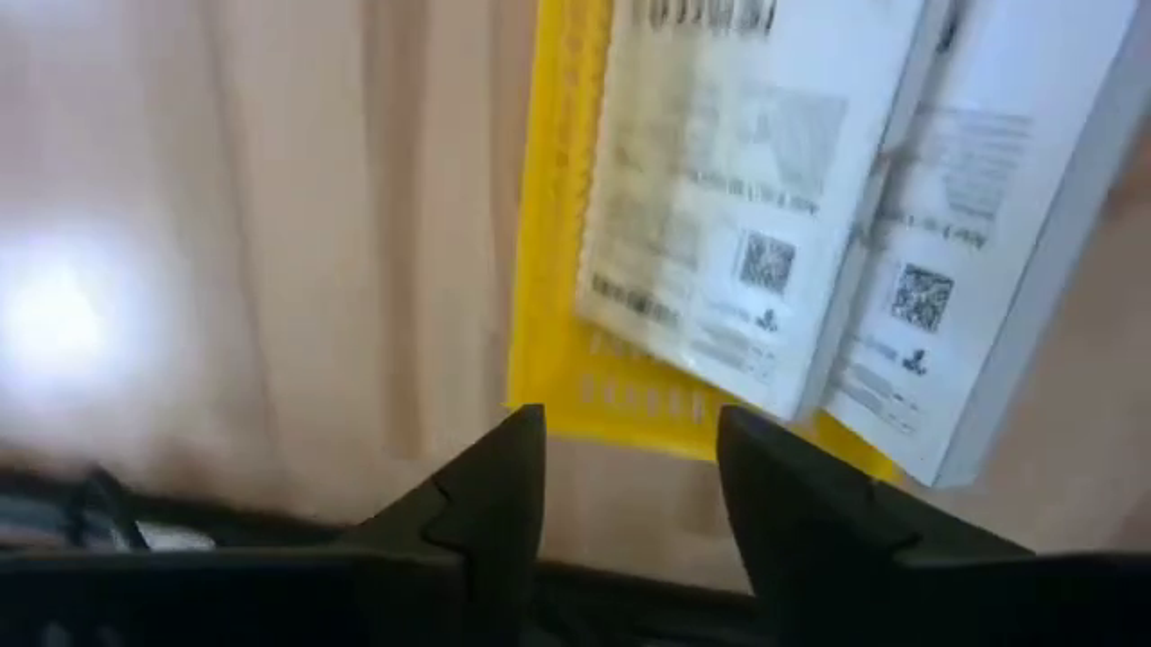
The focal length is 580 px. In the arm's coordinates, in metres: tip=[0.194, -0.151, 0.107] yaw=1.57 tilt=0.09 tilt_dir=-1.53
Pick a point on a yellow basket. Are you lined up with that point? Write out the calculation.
Yellow basket: pixel (562, 214)
Where the gripper would land: (636, 306)
Offset right in the image ≈ -0.022 m
Offset up in the image ≈ 0.029 m
Image right, in the arm's axes = (cos(yaw), sin(yaw)) = (cos(1.57), sin(1.57)) = (0.001, 1.000)
Image up, in the arm's axes = (-sin(yaw), cos(yaw)) = (-1.000, 0.001)
Move = offset right × image right + offset up × image up = -0.022 × (0.001, 1.000) + 0.029 × (-1.000, 0.001) = (-0.029, -0.022) m
Target = tip + move = (0.194, -0.151) + (-0.029, -0.022) = (0.165, -0.173) m
Length of the move = √((-0.029)² + (-0.022)²) = 0.036 m
Lined up (within 0.02 m)? 0.036 ≥ 0.02, so no
